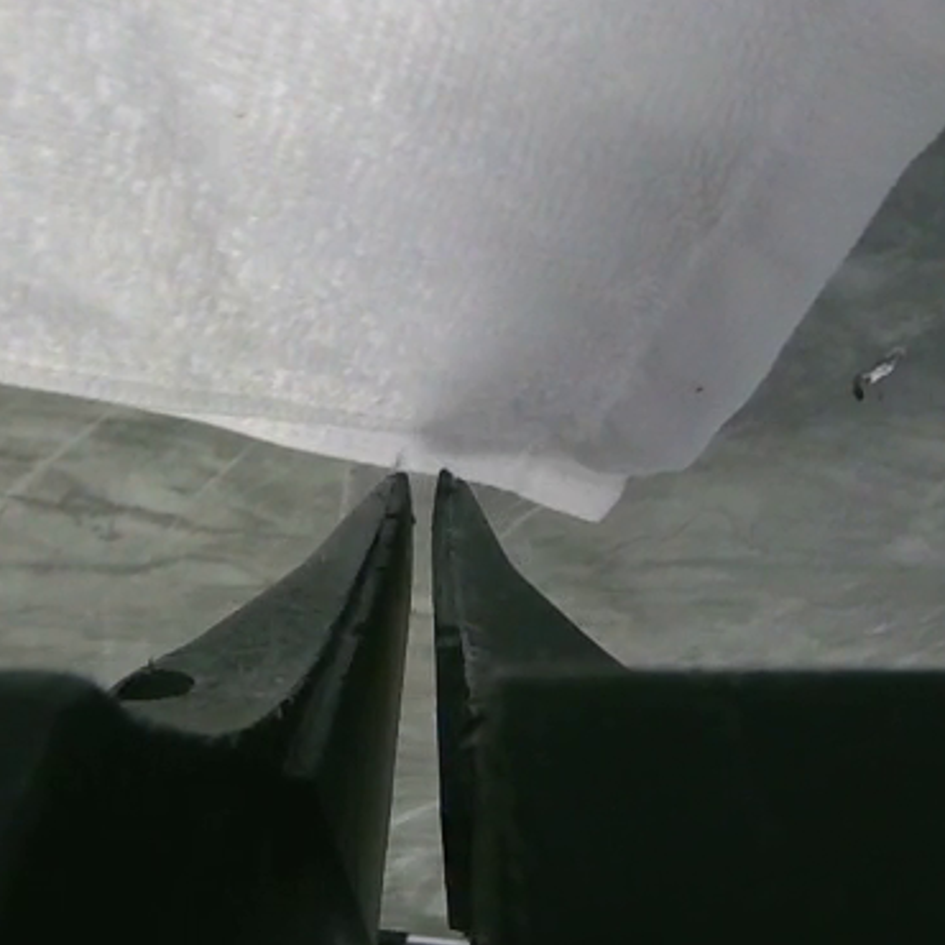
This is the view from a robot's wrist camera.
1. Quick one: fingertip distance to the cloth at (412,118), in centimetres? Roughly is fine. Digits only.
6
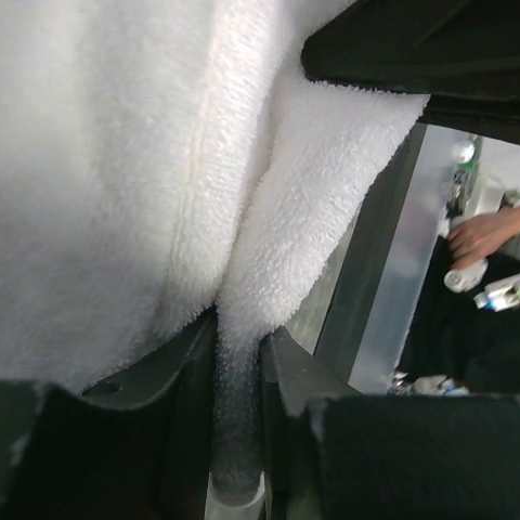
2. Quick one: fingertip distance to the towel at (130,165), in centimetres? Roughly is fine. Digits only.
7
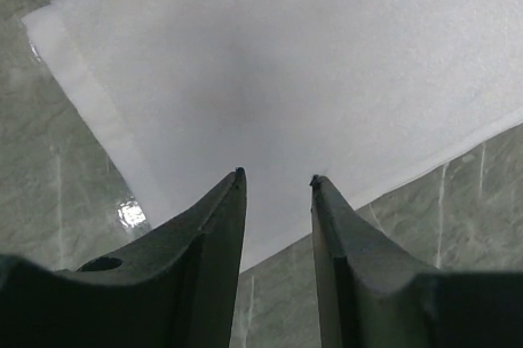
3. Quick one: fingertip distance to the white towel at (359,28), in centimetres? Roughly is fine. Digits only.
14
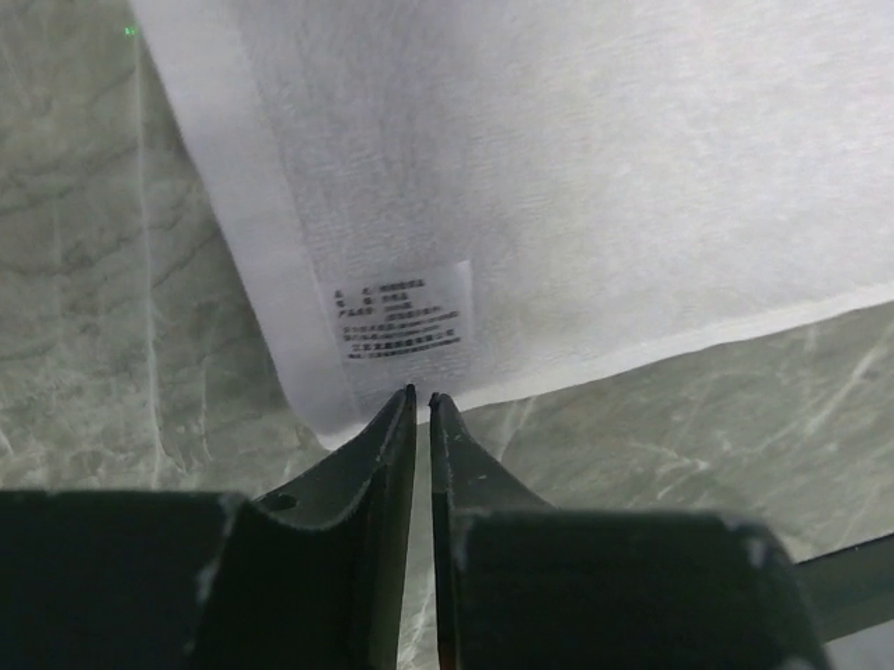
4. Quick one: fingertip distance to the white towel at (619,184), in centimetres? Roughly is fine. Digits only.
7
